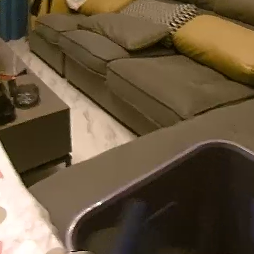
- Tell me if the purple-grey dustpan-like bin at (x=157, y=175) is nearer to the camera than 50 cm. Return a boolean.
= true
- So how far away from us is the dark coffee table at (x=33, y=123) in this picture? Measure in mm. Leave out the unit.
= 930
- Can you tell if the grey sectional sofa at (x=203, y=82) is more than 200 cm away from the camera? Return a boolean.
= false
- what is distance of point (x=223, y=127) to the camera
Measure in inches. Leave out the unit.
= 39.0
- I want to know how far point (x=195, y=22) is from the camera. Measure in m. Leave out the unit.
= 1.650
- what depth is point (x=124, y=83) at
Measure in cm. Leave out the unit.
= 140.7
